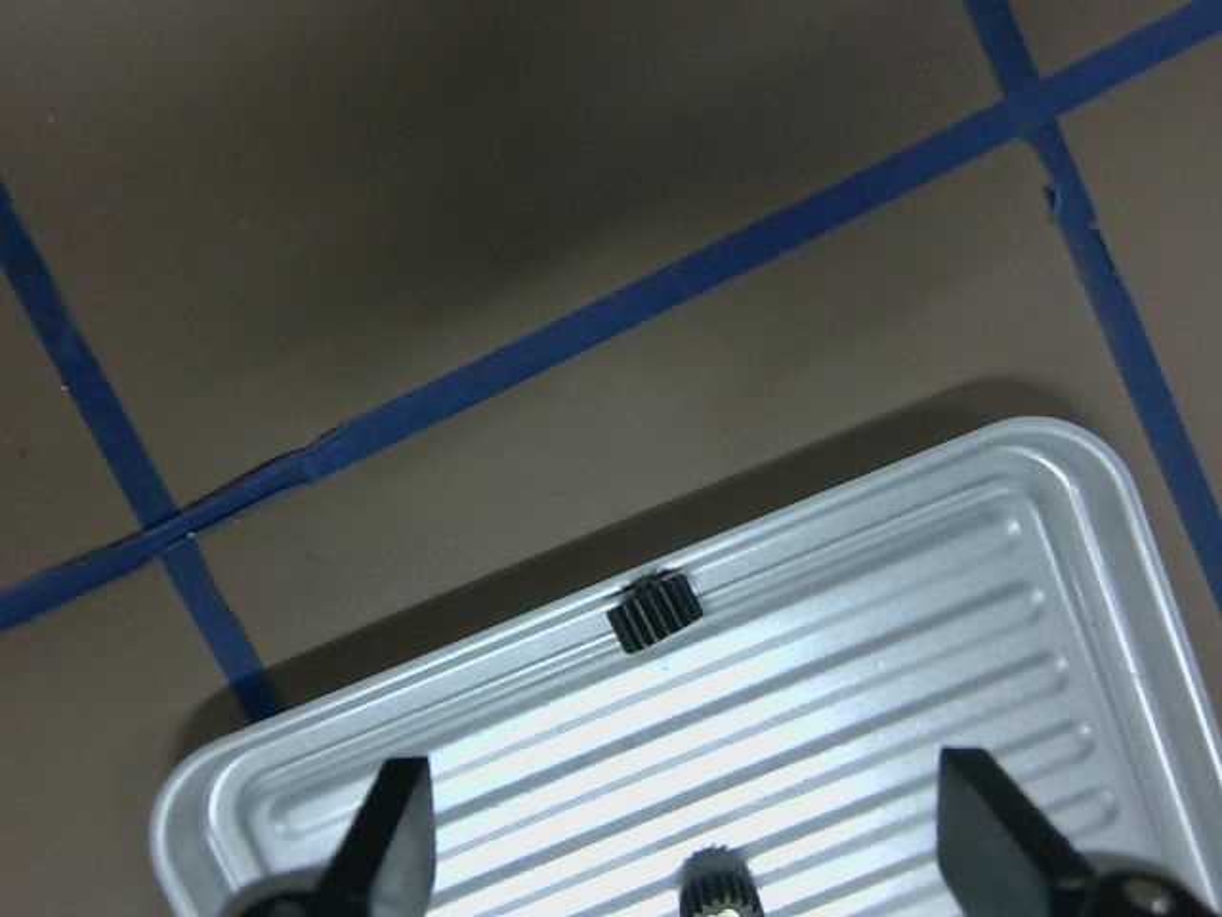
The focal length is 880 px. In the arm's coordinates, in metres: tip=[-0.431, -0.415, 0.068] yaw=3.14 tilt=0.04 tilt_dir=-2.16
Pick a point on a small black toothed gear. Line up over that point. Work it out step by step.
Small black toothed gear: at (655, 616)
Going straight down, the gripper lands at: (658, 674)
Offset right in the picture ≈ -0.001 m
Offset up in the picture ≈ 0.017 m
Picture right, in the arm's axes = (cos(yaw), sin(yaw)) = (cos(3.14), sin(3.14)) = (-1.000, 0.002)
Picture up, in the arm's axes = (-sin(yaw), cos(yaw)) = (-0.002, -1.000)
Move = offset right × picture right + offset up × picture up = -0.001 × (-1.000, 0.002) + 0.017 × (-0.002, -1.000) = (0.001, -0.017) m
Goal = tip + move = (-0.431, -0.415) + (0.001, -0.017) = (-0.430, -0.432) m
Distance to move = √(0.001² + (-0.017)²) = 0.017 m
Lined up before the move (within 0.02 m)? 0.017 < 0.02, so yes
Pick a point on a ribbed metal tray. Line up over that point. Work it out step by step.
Ribbed metal tray: at (953, 554)
Going straight down, the gripper lands at: (658, 674)
Offset right in the picture ≈ 0.075 m
Offset up in the picture ≈ 0.029 m
Picture right, in the arm's axes = (cos(yaw), sin(yaw)) = (cos(3.14), sin(3.14)) = (-1.000, 0.002)
Picture up, in the arm's axes = (-sin(yaw), cos(yaw)) = (-0.002, -1.000)
Move = offset right × picture right + offset up × picture up = 0.075 × (-1.000, 0.002) + 0.029 × (-0.002, -1.000) = (-0.075, -0.029) m
Goal = tip + move = (-0.431, -0.415) + (-0.075, -0.029) = (-0.506, -0.444) m
Distance to move = √((-0.075)² + (-0.029)²) = 0.080 m
Lined up before the move (within 0.02 m)? 0.080 ≥ 0.02, so no
